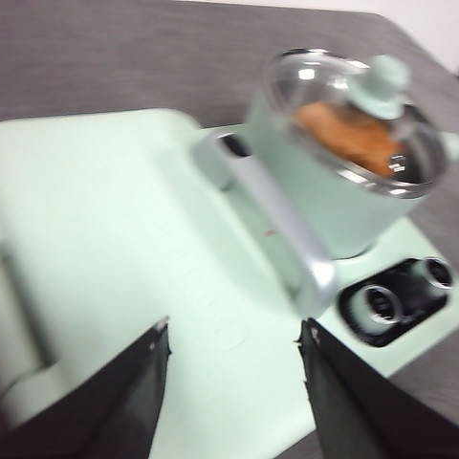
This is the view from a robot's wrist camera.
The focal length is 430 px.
Horizontal direction the mint-green knob must be moved in the image to align with the gripper: left.
To place the lid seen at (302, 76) at the mint-green knob, the robot would have to move it horizontally to the right in the image.
